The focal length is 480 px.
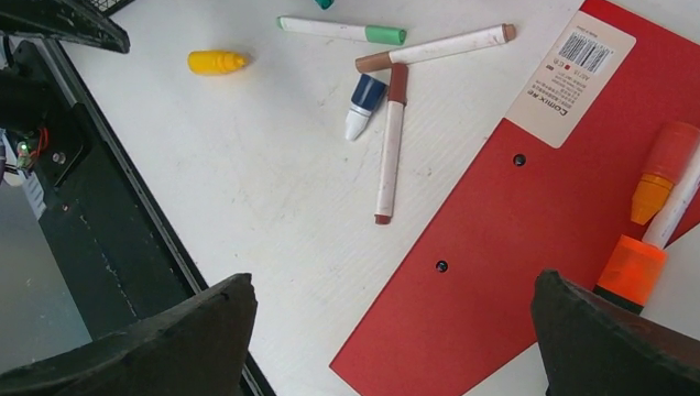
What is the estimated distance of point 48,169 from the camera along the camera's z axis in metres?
0.570

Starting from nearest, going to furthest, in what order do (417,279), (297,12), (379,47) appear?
(417,279) < (379,47) < (297,12)

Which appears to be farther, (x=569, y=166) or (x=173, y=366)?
(x=569, y=166)

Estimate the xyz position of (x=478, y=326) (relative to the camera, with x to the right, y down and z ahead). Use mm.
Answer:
(83, 83, 297)

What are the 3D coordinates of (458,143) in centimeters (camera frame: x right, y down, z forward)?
(7.8, -3.9, 33.9)

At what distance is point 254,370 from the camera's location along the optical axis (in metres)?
0.407

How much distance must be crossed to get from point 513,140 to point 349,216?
0.456 feet

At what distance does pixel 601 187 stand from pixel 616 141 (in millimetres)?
29

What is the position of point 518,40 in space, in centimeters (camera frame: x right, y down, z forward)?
(11.8, -11.0, 32.8)

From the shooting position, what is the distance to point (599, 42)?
0.282m

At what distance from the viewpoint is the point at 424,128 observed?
0.353m

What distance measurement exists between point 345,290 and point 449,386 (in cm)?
10.8

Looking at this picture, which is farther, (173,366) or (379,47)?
(379,47)

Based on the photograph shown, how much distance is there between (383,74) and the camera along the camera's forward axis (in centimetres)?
37.7

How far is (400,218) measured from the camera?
353 mm

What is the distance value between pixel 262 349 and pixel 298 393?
0.161 feet

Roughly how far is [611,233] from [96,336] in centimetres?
48.9

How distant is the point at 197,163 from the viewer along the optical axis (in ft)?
1.525

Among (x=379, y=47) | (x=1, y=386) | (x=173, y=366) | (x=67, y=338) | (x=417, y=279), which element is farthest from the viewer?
(x=67, y=338)

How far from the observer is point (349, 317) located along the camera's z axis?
1.188 ft

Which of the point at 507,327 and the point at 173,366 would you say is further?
the point at 507,327

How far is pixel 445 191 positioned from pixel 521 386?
0.140 meters

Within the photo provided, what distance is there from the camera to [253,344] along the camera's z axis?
1.318ft
